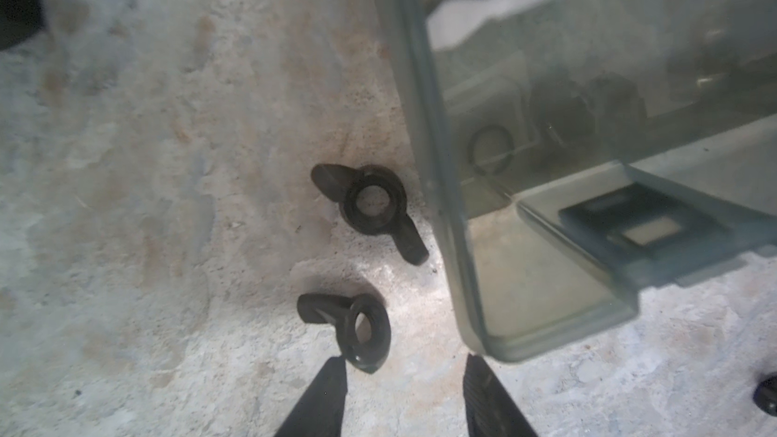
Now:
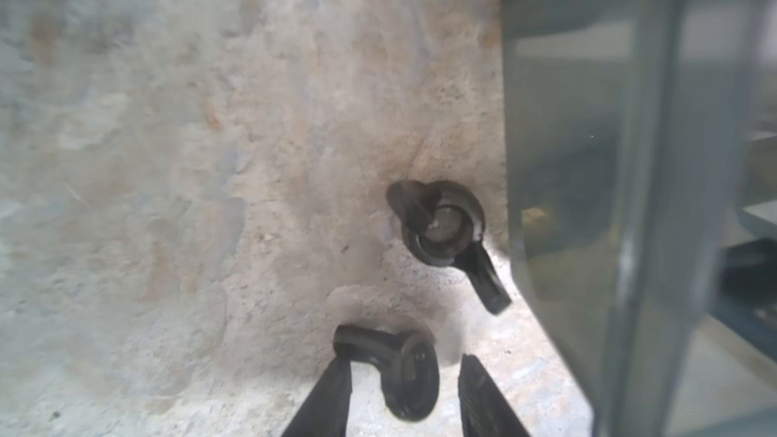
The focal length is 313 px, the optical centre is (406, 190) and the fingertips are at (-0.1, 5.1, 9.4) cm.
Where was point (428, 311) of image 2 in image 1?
[377, 277]
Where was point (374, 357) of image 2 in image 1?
[331, 318]
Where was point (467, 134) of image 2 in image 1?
[383, 126]
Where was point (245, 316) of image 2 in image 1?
[224, 293]
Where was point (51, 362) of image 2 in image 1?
[71, 345]
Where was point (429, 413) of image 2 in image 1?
[384, 363]
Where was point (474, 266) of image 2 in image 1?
[397, 231]
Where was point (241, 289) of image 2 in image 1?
[218, 270]
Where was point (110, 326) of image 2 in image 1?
[116, 310]
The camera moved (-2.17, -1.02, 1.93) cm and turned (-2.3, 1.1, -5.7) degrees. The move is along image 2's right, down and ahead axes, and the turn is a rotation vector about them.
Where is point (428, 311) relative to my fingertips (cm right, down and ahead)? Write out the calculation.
Same point in image 1: (377, 277)
Lens distortion: small
Corrected for the turn = (377, 277) rotated by (2.3, -1.1, 5.7) degrees = (363, 260)
Disparity in x = 363 - 428 = -65 px
Pixels from centre = 363 - 406 = -43 px
Depth = (focal length * move right - pixels from centre * move ahead) / disparity = (313 * (-2.17) - (-43) * 1.93) / (-65) = (-679.21 - (-82.99)) / (-65) = -596.22 / (-65) = 9.2 cm
Right of the camera ~ 0.7 cm
Down from the camera ~ 3.3 cm
From the fingertips = (right, down, depth) - fingertips = (0.7, 3.3, 9.2) - (-0.1, 5.1, 9.4) = (0.8, -1.8, -0.2) cm
Between the fingers? maybe
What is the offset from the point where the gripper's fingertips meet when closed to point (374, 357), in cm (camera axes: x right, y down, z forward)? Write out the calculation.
Same point in image 1: (331, 318)
Lens distortion: small
Corrected for the turn = (331, 318) rotated by (2.3, -1.1, 5.7) degrees = (314, 296)
Disparity in y = 296 - 357 = -61 px
Pixels from centre = 296 - 190 = 106 px
Depth = (focal length * move down - pixels from centre * move ahead) / disparity = (313 * (-1.02) - 106 * 1.93) / (-61) = (-319.26 - 204.58) / (-61) = -523.84 / (-61) = 8.6 cm
Right of the camera ~ -0.9 cm
Down from the camera ~ 4.3 cm
From the fingertips = (right, down, depth) - fingertips = (-0.9, 4.3, 8.6) - (-0.1, 5.1, 9.4) = (-0.8, -0.8, -0.8) cm
Between the fingers? maybe
